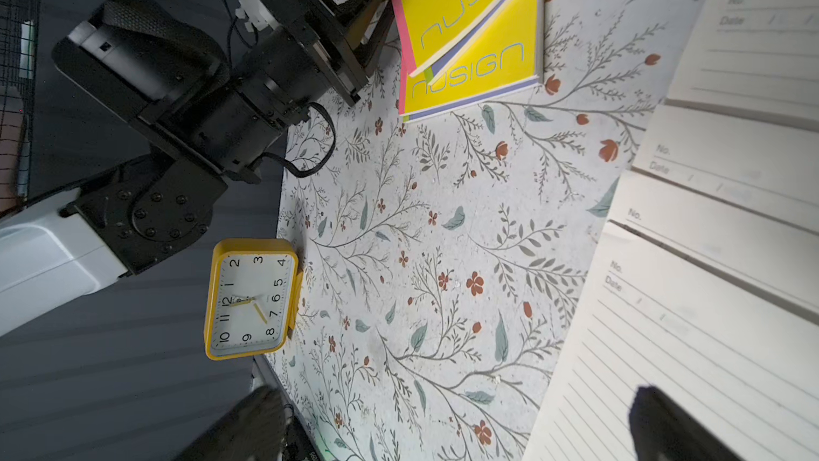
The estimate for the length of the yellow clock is 16 cm.
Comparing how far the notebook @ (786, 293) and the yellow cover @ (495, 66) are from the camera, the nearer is the notebook.
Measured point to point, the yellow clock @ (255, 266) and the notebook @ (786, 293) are 53 cm apart.
